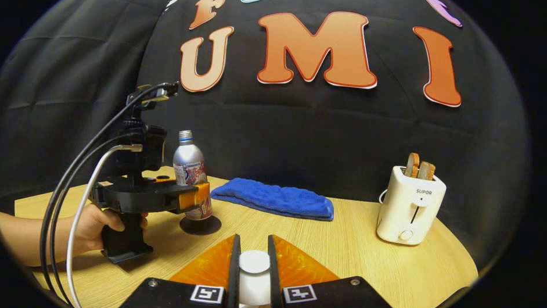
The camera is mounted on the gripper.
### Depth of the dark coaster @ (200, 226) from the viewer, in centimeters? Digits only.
36.7

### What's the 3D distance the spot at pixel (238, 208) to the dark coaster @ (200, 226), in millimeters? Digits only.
142

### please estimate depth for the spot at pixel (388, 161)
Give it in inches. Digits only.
18.8

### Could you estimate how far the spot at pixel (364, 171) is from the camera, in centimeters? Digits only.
51.8

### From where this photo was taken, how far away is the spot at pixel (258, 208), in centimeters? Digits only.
49.2

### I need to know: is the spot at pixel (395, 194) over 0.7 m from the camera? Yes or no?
no

